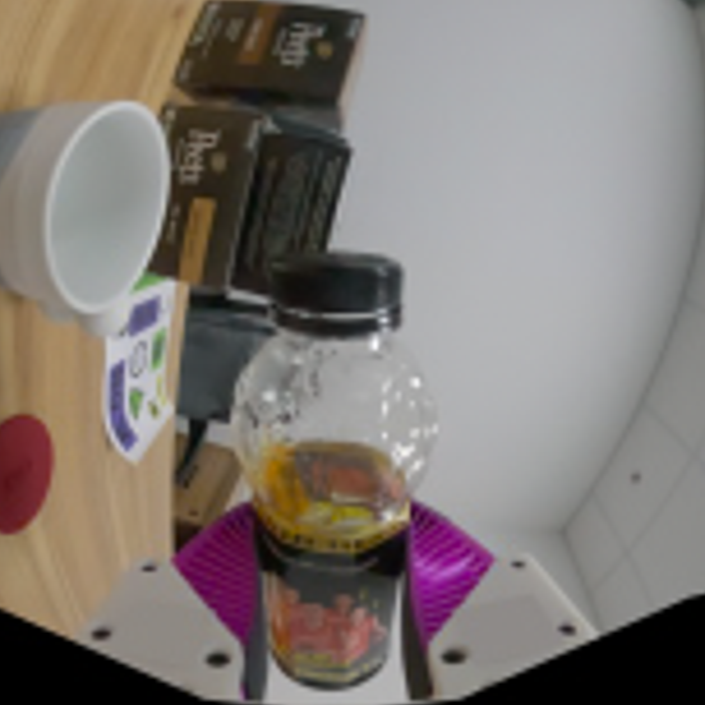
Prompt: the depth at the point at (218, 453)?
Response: Roughly 1.401 m.

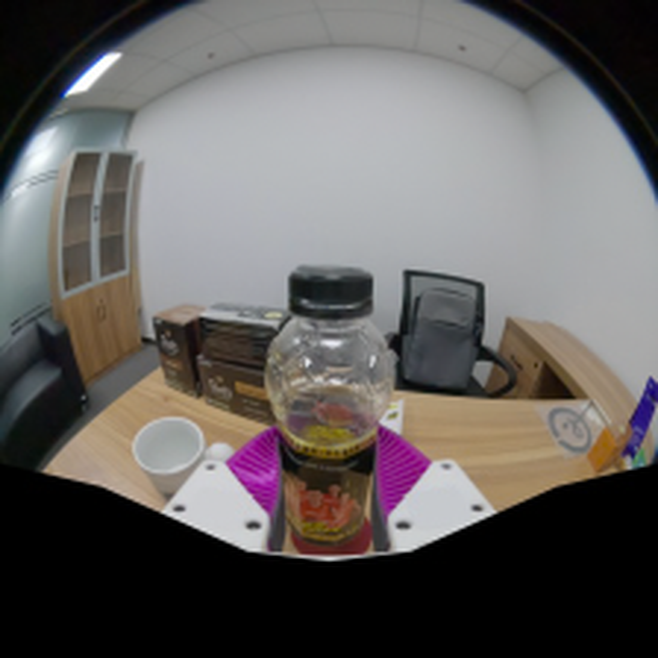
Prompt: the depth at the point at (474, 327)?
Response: Roughly 1.011 m.

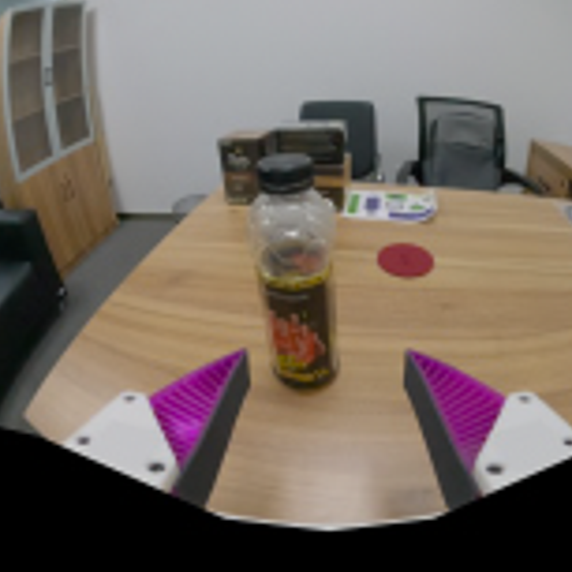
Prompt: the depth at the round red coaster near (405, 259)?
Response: Roughly 0.486 m.

